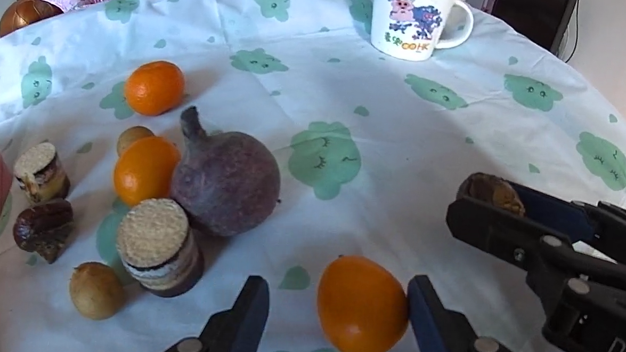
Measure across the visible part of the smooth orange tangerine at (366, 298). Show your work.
Physical span ≈ 3.1 cm
Opposite edges: (327, 339), (391, 274)
Span in the image = √((391 - 327)² + (339 - 274)²) = 91 px
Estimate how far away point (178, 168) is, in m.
0.13
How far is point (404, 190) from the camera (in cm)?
18.8
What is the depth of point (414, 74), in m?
0.31
